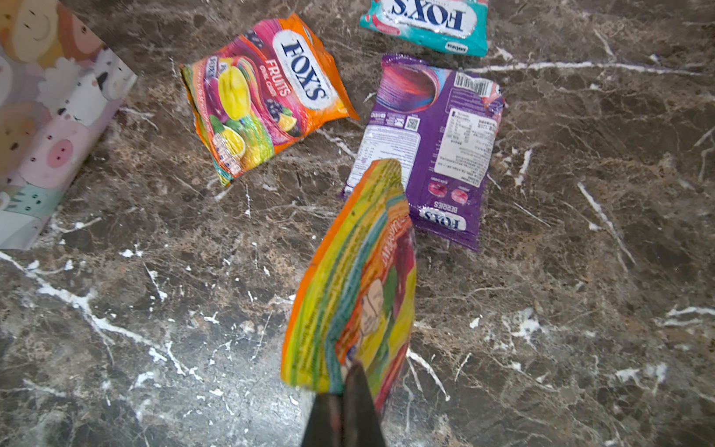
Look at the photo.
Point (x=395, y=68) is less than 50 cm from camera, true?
Yes.
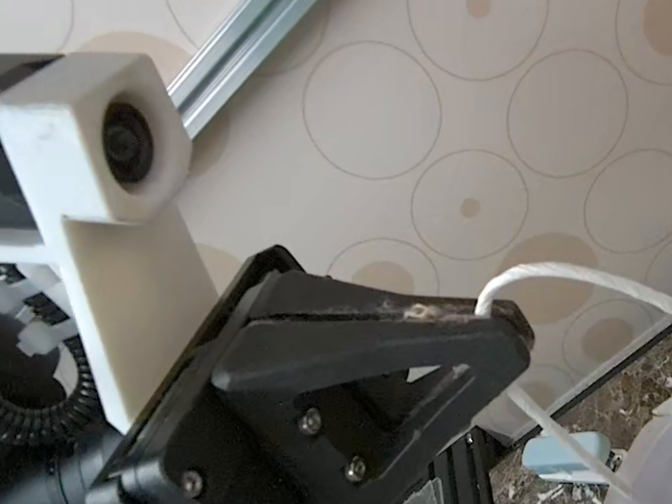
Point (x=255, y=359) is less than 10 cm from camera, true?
No.
